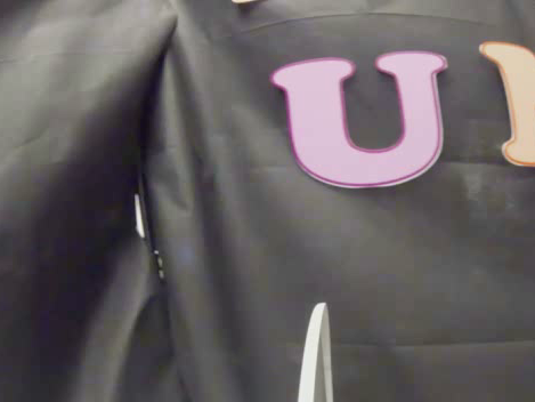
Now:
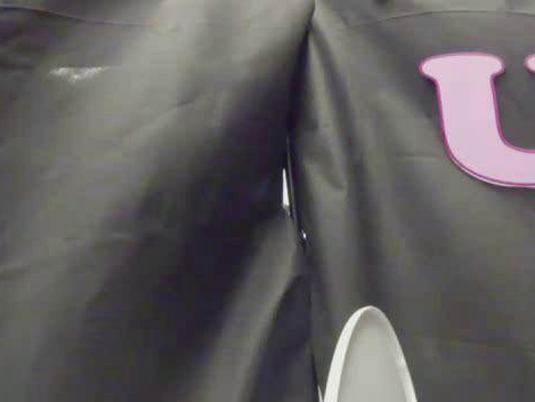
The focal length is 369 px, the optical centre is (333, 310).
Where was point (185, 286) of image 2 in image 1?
[44, 317]
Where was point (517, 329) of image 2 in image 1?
[375, 327]
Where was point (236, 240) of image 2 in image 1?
[89, 267]
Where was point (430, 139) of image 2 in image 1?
[281, 149]
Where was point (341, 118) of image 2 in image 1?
[188, 135]
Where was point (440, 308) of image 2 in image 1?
[294, 314]
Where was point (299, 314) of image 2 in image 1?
[159, 333]
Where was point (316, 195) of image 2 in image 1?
[165, 216]
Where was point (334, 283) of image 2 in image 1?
[186, 302]
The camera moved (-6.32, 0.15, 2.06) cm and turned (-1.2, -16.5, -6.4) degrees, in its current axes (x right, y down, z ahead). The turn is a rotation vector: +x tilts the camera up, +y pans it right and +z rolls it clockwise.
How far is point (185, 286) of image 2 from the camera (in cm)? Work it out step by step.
Match in image 1: (44, 317)
Lens distortion: too large to triangulate
Depth by eye ≈ 40.7 cm
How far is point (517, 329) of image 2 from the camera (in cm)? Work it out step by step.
Match in image 1: (375, 327)
Lens distortion: too large to triangulate
Depth by eye ≈ 55.0 cm
